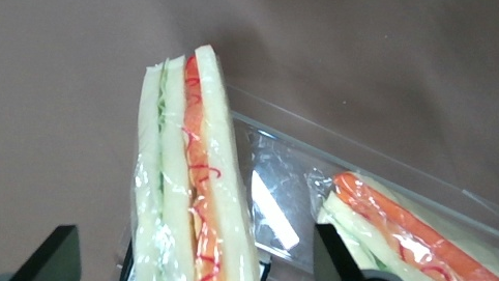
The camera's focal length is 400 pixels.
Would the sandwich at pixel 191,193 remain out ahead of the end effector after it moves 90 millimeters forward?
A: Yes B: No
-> B
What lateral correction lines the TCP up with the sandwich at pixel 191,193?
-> Left 7 millimeters.
